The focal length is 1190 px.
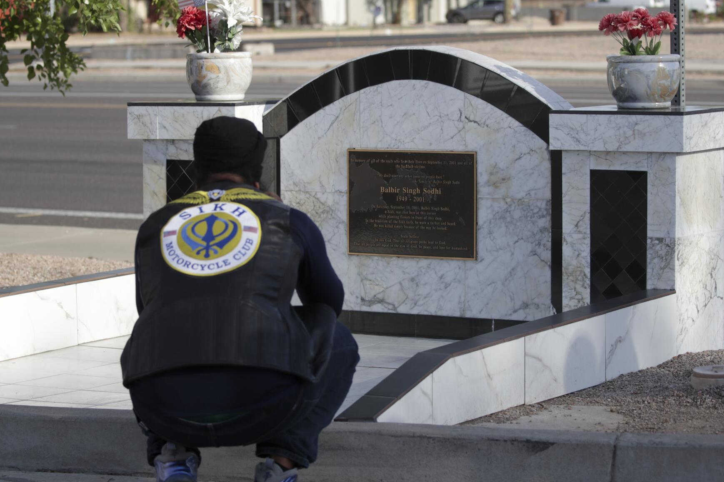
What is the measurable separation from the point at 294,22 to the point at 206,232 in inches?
2838

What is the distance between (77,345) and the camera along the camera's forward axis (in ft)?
25.5

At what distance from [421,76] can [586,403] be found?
2794mm

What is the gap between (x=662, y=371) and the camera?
21.8ft

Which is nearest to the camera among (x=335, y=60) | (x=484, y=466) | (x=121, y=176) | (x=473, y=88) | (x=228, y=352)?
(x=228, y=352)

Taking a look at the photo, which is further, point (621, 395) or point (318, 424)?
point (621, 395)

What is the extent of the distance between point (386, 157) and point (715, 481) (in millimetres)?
4081

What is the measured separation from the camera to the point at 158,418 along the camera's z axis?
13.1 ft

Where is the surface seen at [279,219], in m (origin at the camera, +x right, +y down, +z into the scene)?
(-0.28, -0.07, 4.02)

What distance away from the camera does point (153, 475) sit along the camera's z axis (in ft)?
16.0

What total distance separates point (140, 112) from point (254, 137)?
4.58 metres

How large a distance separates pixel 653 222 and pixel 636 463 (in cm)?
283

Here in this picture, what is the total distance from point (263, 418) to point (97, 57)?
39.6 m

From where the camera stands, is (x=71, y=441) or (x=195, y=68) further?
(x=195, y=68)

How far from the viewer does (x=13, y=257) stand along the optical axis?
35.6 feet

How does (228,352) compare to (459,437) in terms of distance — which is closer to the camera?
(228,352)

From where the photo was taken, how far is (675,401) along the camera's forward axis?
228 inches

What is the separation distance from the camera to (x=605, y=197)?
23.6 feet

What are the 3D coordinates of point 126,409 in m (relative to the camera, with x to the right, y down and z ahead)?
(-1.15, 0.83, 5.81)

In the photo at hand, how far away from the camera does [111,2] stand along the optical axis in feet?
26.3

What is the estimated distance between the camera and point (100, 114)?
2468 centimetres

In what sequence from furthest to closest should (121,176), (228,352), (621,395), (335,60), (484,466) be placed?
(335,60), (121,176), (621,395), (484,466), (228,352)

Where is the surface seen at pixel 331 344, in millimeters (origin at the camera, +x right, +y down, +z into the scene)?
(-110, 372, 4251)
